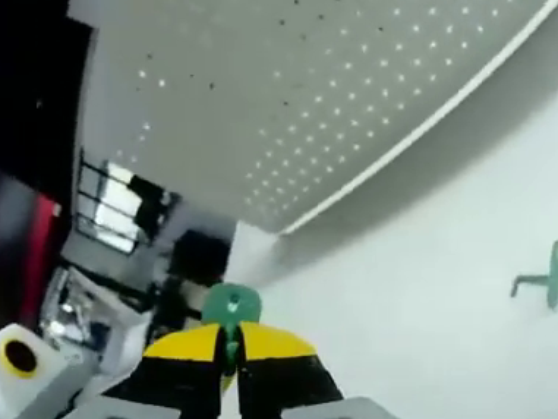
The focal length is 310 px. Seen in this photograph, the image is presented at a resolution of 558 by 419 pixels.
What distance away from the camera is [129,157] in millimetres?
416

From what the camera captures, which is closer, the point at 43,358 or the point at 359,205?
the point at 43,358

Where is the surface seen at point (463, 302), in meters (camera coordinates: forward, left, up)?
(0.216, -0.154, -0.079)

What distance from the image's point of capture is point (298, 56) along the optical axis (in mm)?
275

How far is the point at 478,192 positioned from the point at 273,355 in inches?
9.72

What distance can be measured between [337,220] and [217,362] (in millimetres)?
359

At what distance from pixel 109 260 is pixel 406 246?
5.797m

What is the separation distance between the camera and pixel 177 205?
2.521m

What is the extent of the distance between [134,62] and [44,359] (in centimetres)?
30.1

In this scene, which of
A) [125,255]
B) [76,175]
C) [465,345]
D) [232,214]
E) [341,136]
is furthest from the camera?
[125,255]

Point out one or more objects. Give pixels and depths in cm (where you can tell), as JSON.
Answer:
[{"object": "spare hook", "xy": [549, 279]}, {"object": "green disc", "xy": [230, 306], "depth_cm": 12.6}]

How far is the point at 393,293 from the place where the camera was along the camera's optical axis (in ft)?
0.952

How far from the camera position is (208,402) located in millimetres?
63

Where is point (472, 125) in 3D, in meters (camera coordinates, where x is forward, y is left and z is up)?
(0.267, -0.203, 0.079)

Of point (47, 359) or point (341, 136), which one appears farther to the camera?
point (341, 136)

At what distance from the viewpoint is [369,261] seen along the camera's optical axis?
1.119ft

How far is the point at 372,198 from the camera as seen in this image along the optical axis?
0.379 meters

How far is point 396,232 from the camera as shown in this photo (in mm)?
323
